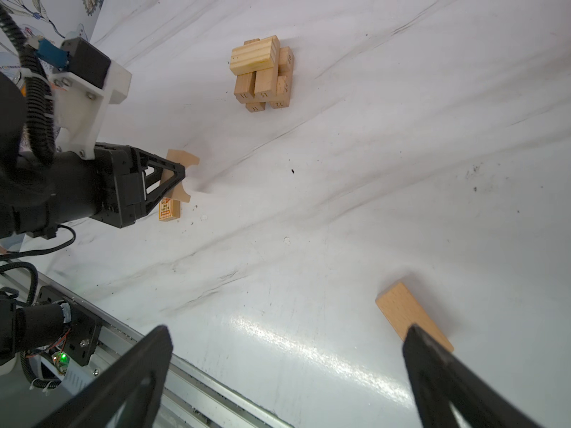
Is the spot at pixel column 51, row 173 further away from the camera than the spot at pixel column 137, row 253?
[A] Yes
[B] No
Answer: [B] No
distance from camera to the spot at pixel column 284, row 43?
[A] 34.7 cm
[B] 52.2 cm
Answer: [A] 34.7 cm
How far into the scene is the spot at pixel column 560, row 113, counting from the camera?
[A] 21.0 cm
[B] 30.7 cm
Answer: [A] 21.0 cm
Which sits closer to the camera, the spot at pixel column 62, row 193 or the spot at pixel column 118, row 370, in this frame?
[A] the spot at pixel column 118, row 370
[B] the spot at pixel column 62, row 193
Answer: [A] the spot at pixel column 118, row 370
